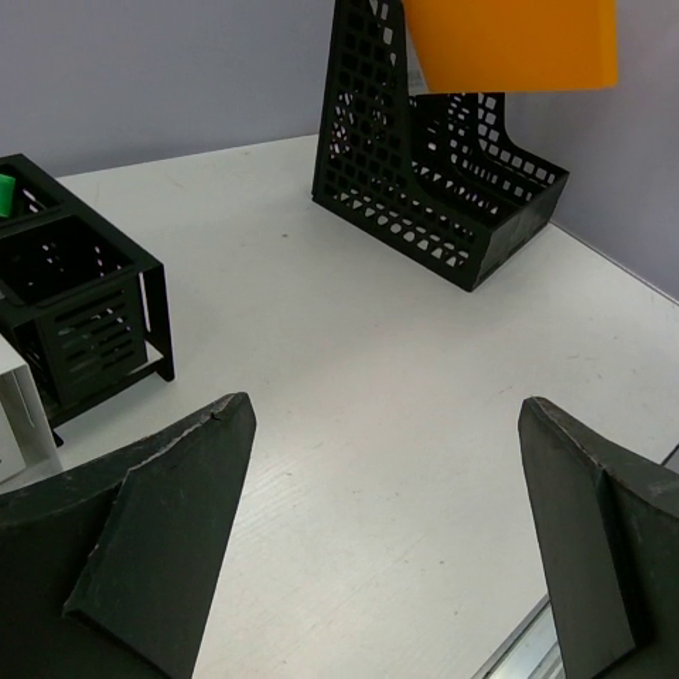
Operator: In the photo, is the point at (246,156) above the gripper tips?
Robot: Yes
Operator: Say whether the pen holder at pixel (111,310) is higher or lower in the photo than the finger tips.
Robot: Higher
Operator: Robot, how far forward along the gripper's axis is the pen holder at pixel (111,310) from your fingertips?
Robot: Approximately 18.7 centimetres
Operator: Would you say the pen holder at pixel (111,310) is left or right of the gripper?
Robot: Left
